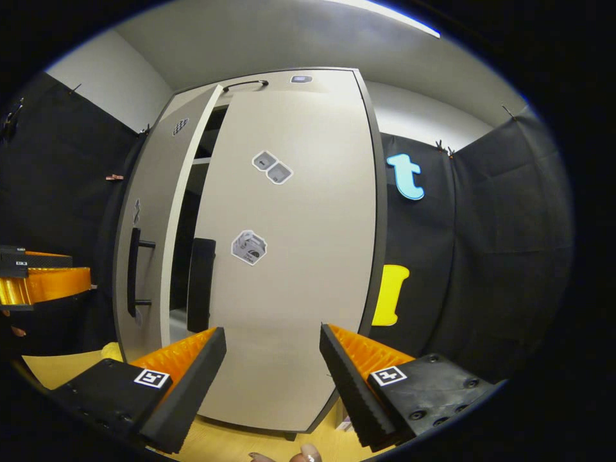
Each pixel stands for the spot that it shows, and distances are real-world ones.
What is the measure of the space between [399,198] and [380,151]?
643mm

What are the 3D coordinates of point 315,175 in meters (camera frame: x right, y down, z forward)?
(0.013, -0.095, 0.299)

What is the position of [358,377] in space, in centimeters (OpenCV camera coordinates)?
(2.9, 7.8, 7.2)

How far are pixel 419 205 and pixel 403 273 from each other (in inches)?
14.14

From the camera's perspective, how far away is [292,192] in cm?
29.5

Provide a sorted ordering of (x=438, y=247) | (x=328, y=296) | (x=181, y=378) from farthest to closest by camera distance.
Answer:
1. (x=438, y=247)
2. (x=328, y=296)
3. (x=181, y=378)

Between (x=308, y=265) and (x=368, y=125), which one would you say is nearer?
(x=308, y=265)

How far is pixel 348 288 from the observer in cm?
27.3

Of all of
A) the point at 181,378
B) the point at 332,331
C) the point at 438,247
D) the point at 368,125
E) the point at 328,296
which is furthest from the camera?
the point at 438,247

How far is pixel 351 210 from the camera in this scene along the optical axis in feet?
0.961

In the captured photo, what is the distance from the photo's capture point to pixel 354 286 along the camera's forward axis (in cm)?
27.4

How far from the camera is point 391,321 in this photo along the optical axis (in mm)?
788

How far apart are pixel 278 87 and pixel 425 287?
99.9 centimetres

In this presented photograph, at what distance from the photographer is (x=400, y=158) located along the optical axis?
91.6 centimetres

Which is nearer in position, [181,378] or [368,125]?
[181,378]

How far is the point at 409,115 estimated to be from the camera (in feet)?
3.481

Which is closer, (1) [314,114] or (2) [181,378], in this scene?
(2) [181,378]

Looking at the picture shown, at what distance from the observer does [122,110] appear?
2.678 feet

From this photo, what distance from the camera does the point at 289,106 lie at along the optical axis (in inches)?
12.97

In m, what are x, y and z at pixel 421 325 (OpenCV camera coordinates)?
(0.573, 0.492, 0.774)

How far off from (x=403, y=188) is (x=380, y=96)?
86.9 centimetres

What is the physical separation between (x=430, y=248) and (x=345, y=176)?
2.511 ft

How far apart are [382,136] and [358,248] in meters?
0.959
